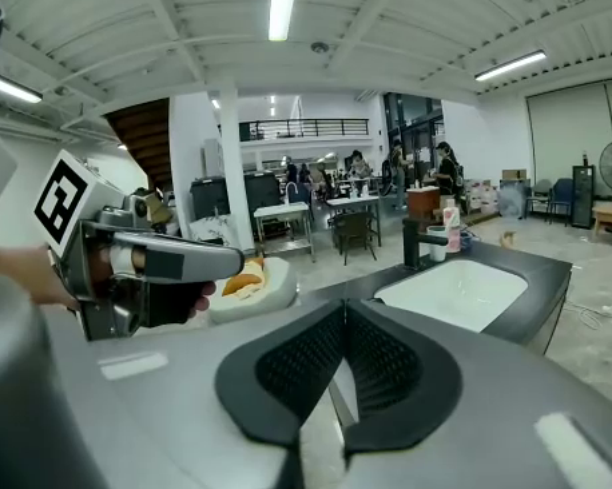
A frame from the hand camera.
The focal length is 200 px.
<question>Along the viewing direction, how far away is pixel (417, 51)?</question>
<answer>roughly 1.77 meters</answer>
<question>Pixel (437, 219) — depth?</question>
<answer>roughly 3.24 meters</answer>
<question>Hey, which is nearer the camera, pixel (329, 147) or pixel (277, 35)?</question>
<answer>pixel (277, 35)</answer>
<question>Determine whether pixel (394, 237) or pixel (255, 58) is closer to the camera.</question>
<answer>pixel (255, 58)</answer>
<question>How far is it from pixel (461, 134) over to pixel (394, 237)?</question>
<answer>roughly 3.45 meters</answer>
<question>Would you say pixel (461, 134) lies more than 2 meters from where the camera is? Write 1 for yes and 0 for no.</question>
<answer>1</answer>
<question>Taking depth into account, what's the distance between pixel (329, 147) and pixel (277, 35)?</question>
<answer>roughly 3.98 meters</answer>
